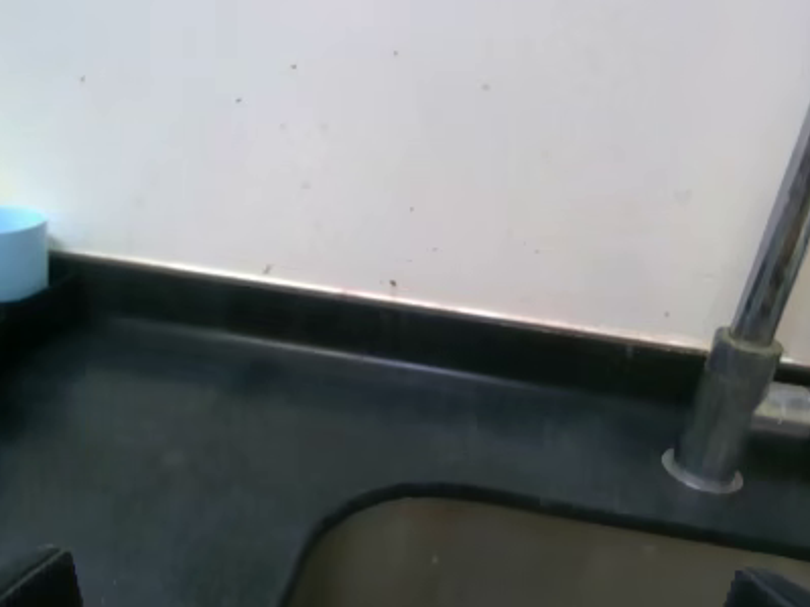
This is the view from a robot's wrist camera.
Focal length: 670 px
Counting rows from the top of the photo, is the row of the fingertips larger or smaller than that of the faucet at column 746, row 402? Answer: larger
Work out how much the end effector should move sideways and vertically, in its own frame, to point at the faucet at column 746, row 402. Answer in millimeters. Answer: 190 mm right, 126 mm down
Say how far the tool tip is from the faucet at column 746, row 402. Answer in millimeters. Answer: 342 mm
